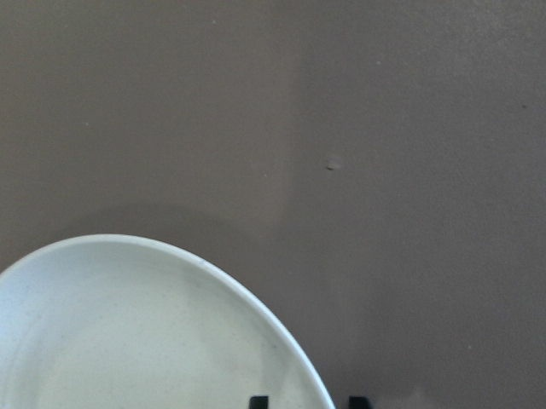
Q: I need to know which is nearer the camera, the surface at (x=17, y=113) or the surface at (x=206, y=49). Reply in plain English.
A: The surface at (x=206, y=49) is closest.
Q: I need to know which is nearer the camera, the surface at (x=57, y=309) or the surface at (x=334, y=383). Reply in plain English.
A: The surface at (x=334, y=383) is closest.
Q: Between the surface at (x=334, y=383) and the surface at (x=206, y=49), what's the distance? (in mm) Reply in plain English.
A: Approximately 158 millimeters.
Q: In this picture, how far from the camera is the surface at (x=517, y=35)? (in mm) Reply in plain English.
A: Its depth is about 148 millimeters.
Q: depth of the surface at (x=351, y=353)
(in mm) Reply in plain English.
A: Somewhere near 161 millimeters.
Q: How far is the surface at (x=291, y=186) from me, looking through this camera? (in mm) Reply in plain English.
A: 170 millimeters.
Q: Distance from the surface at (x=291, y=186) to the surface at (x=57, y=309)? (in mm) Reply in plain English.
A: Roughly 128 millimeters.
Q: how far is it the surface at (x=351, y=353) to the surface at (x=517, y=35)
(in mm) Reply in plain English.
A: Approximately 139 millimeters.
